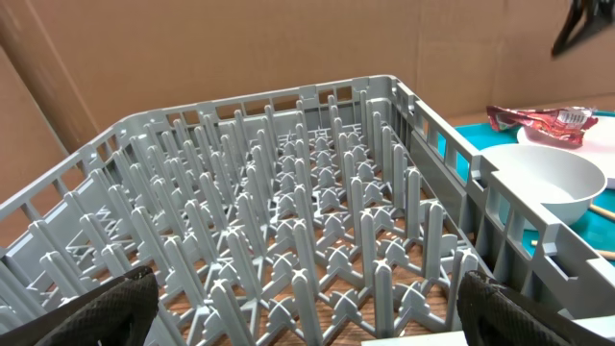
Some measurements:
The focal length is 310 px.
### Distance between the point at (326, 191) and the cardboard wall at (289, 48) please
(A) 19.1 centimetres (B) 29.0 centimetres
B

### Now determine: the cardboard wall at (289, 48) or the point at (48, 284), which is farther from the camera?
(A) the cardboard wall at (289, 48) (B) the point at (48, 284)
A

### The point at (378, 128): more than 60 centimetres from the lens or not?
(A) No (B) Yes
A

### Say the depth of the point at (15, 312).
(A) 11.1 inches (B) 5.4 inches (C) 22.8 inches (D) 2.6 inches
A

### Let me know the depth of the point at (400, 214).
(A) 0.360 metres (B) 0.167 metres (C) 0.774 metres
A

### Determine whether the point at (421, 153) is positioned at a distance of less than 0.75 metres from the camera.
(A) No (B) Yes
B

